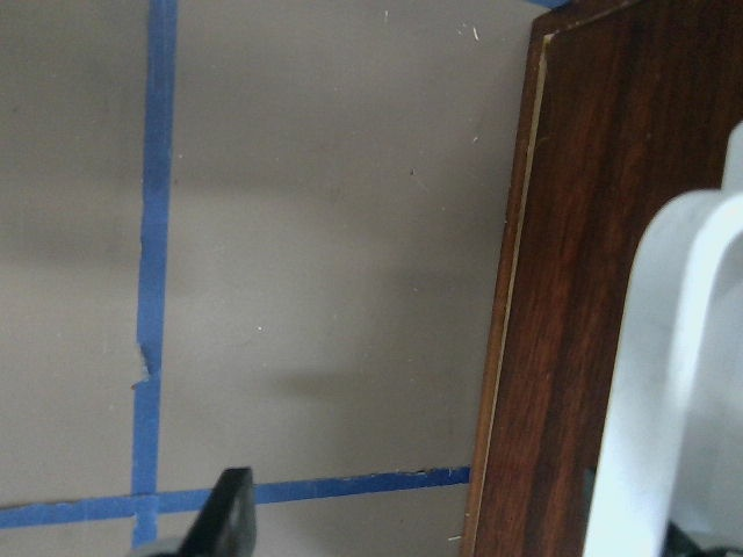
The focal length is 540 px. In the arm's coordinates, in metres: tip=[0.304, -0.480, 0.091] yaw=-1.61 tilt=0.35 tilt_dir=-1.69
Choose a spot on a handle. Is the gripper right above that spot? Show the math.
Handle: pixel (663, 349)
Spot straight below the gripper: (329, 379)
Error right in the image ≈ 0.043 m
Error up in the image ≈ 0.045 m
Image right, in the arm's axes = (cos(yaw), sin(yaw)) = (cos(-1.61), sin(-1.61)) = (-0.039, -0.999)
Image up, in the arm's axes = (-sin(yaw), cos(yaw)) = (0.999, -0.039)
Move = error right × image right + error up × image up = 0.043 × (-0.039, -0.999) + 0.045 × (0.999, -0.039) = (0.043, -0.045) m
Goal = tip + move = (0.304, -0.480) + (0.043, -0.045) = (0.347, -0.525) m
Length of the move = √(0.043² + (-0.045)²) = 0.062 m
Lined up (within 0.02 m)? 0.062 ≥ 0.02, so no
